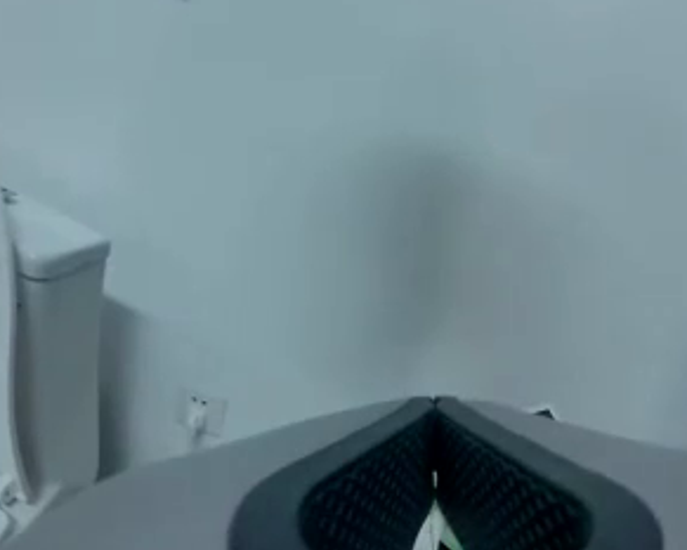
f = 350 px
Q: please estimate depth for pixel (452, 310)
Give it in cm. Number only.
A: 50.5
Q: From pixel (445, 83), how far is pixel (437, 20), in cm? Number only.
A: 9.3
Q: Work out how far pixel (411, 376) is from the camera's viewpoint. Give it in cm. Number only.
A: 54.4
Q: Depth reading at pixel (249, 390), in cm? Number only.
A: 57.9
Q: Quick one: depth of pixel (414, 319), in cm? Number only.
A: 51.5
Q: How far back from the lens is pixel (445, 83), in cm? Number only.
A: 42.0
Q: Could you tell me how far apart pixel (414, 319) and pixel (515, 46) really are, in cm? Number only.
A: 42.6
